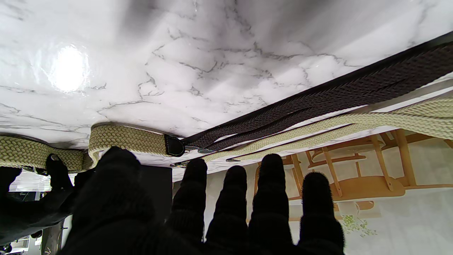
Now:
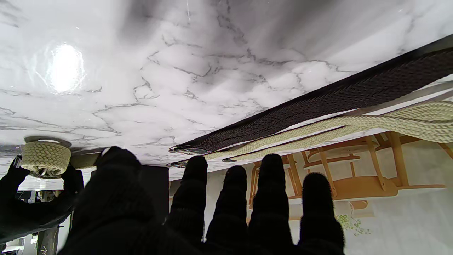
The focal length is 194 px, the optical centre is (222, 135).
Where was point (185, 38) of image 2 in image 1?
[191, 31]
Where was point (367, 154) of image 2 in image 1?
[373, 153]
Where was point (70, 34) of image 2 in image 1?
[75, 28]
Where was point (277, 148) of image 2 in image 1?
[282, 148]
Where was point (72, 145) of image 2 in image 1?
[76, 144]
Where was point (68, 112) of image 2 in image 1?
[72, 110]
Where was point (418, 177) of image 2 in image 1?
[426, 177]
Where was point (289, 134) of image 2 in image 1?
[294, 133]
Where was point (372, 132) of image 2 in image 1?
[379, 131]
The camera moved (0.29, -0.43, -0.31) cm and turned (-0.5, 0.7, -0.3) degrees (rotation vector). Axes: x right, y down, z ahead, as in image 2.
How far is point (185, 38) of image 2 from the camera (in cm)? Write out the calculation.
In image 1: (191, 31)
Lens distortion: small
Corrected for the turn = (191, 31) rotated by (0.5, -0.7, 0.3) degrees = (189, 28)
Disparity in y = 28 - 38 = -10 px
Pixels from centre = 28 - 135 = -107 px
Depth = (focal length · move down - pixels from centre · move ahead) / disparity = (194 · (-0.43) - (-107) · (-0.31)) / (-10) = (-83.42 - 33.17) / (-10) = -116.59 / (-10) = 11.7 cm
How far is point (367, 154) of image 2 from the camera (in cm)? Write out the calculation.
In image 1: (373, 153)
Lens distortion: small
Corrected for the turn = (373, 153) rotated by (0.5, -0.7, 0.3) degrees = (369, 152)
Disparity in x = 369 - 367 = 2 px, too small to triangulate
Estimated depth ≈ 54.3 cm
